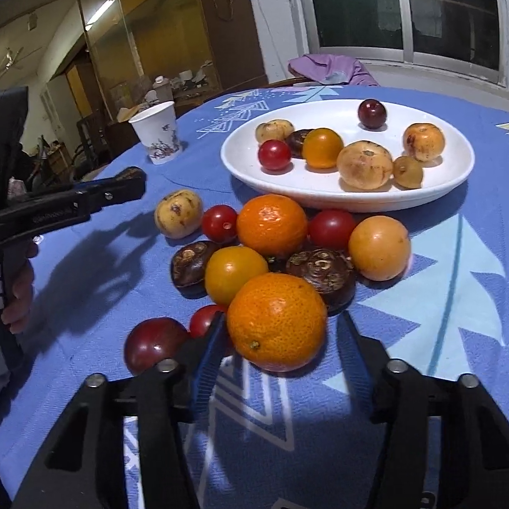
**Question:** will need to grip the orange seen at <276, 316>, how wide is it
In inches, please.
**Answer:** 1.8

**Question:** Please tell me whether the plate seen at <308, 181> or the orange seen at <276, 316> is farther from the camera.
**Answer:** plate

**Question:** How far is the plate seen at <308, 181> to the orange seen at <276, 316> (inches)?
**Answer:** 6.0

